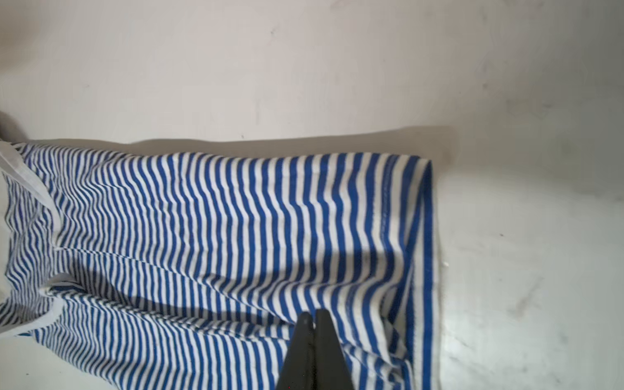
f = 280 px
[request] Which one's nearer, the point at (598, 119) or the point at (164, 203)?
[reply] the point at (598, 119)
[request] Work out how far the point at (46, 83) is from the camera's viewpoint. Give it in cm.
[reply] 27.3 cm
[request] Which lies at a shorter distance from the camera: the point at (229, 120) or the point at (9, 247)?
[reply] the point at (229, 120)
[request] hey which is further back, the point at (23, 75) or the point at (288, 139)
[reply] the point at (23, 75)
